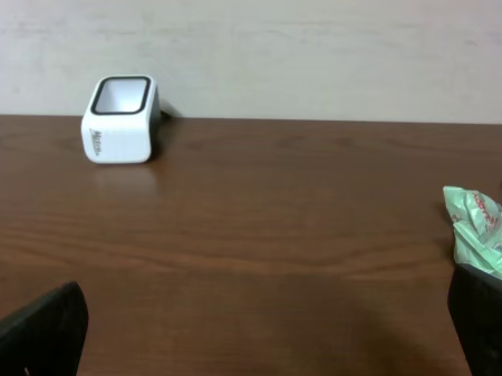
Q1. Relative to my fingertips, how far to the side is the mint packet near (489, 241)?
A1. I'd say 19 cm right.

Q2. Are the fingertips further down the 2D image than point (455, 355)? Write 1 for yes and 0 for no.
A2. 0.

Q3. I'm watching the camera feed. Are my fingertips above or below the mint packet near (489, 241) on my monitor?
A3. In the picture, the fingertips are below the mint packet near (489, 241).

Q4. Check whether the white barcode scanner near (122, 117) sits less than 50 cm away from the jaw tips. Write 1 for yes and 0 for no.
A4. 1

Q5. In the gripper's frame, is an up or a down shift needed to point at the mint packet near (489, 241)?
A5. To aim directly at the mint packet near (489, 241), the end effector must shift, in its own frame, down.

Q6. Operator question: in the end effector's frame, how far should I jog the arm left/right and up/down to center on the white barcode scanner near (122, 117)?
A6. It's 17 cm left and 5 cm down in the gripper's frame.

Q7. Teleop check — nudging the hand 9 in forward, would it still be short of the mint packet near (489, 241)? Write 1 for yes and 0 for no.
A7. 0

